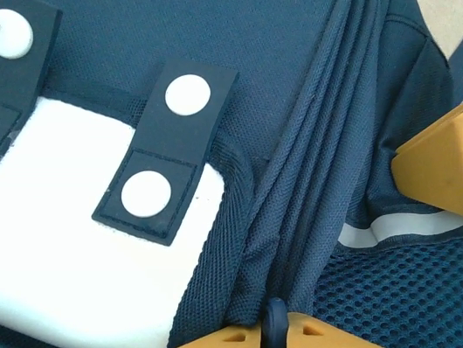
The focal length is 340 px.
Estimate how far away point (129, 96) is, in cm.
10.6
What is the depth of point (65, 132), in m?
0.099
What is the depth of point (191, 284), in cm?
8.7
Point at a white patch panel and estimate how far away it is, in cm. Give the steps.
Position in the image: (79, 262)
Edges: (47, 341), (129, 126)
Apparent size = √((129 - 47)² + (341 - 126)²) = 230 px
Physical size ≈ 6.2 cm
Distance = focal length × physical size / apparent size = 340 × 6.2 / 230 = 9.2 cm
